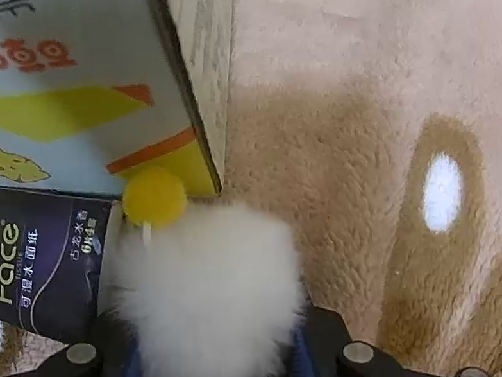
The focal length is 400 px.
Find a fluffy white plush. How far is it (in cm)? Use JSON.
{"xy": [208, 294], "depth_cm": 8.4}
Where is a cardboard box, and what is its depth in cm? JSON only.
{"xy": [55, 42], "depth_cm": 5.7}
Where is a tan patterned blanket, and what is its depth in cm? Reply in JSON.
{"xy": [490, 137], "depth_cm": 13.2}
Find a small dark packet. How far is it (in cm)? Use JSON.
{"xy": [30, 250], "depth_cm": 11.1}
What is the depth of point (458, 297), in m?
0.117
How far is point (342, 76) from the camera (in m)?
0.148
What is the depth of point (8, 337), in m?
0.130
